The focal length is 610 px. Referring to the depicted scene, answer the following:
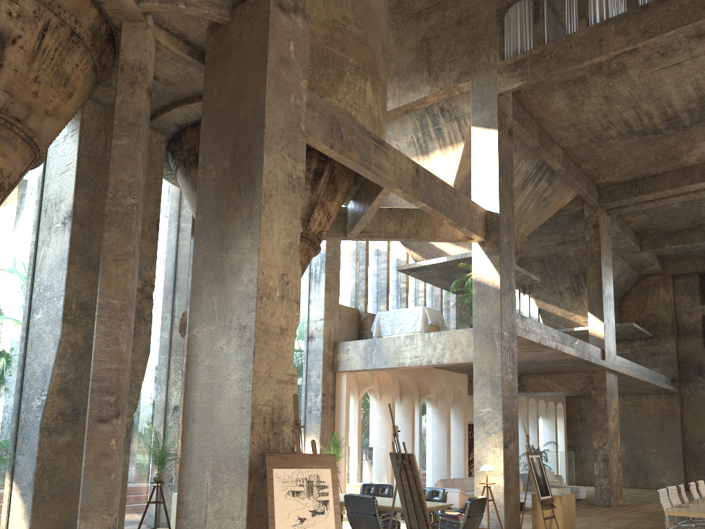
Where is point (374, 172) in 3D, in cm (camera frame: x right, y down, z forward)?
(34, -138, 957)

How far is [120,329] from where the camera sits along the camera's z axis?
20.9 feet

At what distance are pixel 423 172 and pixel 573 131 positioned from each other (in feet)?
22.1

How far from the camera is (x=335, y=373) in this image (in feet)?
48.1

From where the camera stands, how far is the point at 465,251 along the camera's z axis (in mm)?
15628

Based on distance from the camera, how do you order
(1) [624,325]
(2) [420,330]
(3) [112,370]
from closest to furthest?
(3) [112,370] < (2) [420,330] < (1) [624,325]

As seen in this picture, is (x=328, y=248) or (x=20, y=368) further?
(x=20, y=368)

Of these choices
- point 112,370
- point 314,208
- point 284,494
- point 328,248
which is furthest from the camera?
point 328,248

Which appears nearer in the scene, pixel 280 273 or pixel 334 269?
pixel 280 273

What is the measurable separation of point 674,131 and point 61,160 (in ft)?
45.5

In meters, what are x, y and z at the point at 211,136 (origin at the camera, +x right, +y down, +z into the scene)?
(-1.59, -1.43, 7.10)

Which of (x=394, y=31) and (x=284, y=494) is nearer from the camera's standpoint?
(x=284, y=494)

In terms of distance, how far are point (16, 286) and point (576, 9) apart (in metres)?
38.4

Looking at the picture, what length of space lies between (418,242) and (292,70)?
31.7 feet

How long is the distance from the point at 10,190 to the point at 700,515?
32.4 ft

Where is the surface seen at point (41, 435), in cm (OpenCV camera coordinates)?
(-410, 224, 778)

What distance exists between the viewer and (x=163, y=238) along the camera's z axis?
46847 mm

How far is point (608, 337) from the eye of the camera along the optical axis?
17816 mm

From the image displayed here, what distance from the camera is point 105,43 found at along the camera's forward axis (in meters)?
7.52

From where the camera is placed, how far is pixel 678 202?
19733mm

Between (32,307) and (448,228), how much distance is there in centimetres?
762

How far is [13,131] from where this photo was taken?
6.69 m

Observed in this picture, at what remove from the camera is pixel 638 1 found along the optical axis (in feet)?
39.5
